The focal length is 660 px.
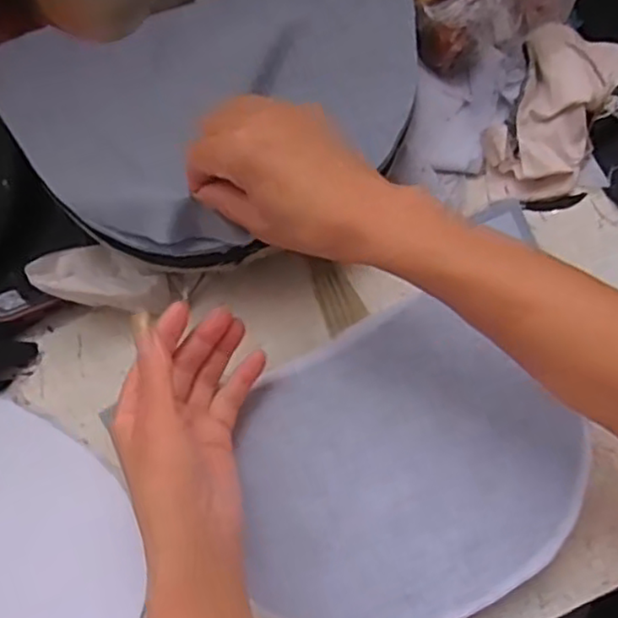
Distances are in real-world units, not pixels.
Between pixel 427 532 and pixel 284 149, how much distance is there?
22.6 centimetres

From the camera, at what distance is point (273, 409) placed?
15.91 inches

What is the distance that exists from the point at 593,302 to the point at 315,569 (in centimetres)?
21.2

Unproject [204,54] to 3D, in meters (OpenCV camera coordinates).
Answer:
(-0.063, -0.157, 0.443)

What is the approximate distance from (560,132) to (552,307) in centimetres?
21.6

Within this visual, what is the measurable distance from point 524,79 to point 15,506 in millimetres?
458

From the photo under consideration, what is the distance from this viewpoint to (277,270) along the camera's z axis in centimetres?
47.5

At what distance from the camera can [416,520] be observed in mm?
372

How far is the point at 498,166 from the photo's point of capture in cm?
47.8

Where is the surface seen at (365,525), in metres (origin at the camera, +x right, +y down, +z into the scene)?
(0.035, 0.130, 0.376)

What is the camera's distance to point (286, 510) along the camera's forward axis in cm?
38.1

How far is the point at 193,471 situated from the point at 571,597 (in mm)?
248

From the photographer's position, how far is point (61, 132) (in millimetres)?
447

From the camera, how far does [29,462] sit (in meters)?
0.45

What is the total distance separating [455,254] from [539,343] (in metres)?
0.06

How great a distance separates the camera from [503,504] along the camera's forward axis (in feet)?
1.21

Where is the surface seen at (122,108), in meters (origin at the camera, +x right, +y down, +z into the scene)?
(-0.115, -0.123, 0.445)

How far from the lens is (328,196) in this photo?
1.089 ft
